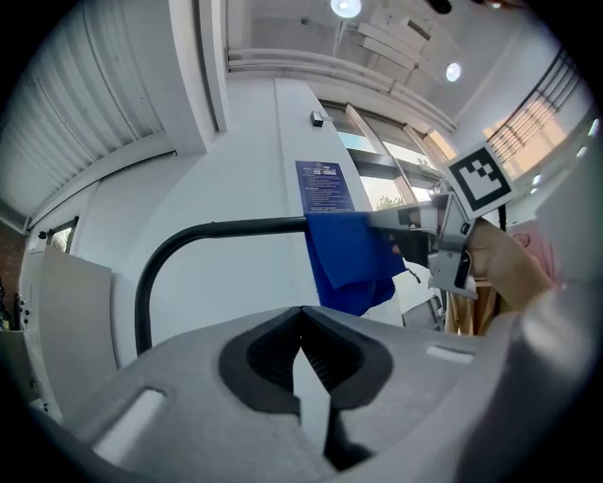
camera range to pixel (346, 129) (inches):
81.3
dist pixel (315, 114) to pixel (361, 208) (inches):
38.8
pixel (250, 146) z distance from camera (inches):
33.7
sensor-to-pixel (315, 114) distance (inches):
40.3
far object pixel (393, 132) vs pixel (430, 186):
pixel (393, 132)
larger camera distance pixel (258, 224) or pixel (361, 208):
pixel (361, 208)
